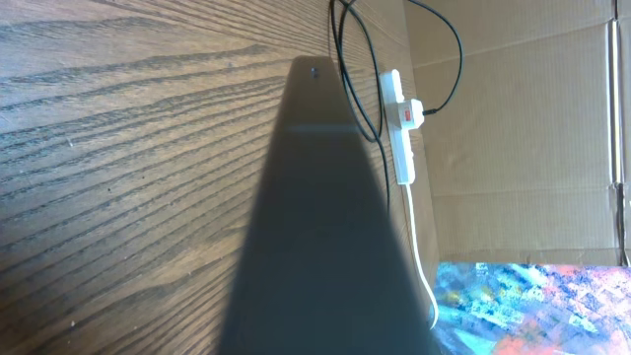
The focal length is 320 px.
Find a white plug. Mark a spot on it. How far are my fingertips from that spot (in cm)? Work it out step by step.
Where the fingertips would meet: pixel (313, 291), depth ≈ 9.5 cm
White plug: pixel (404, 111), depth ≈ 54.4 cm
Ahead = object depth − fingertip depth = 54.4 − 9.5 = 44.9 cm
Right of the fingertips ≈ 15.1 cm
Down from the fingertips ≈ -14.6 cm
Distance = √(ahead² + right² + down²) = √(44.9² + 15.1² + (-14.6)²) = 49.6 cm
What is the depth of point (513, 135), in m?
0.839
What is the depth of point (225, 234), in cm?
19.4
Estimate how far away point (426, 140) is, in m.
0.940
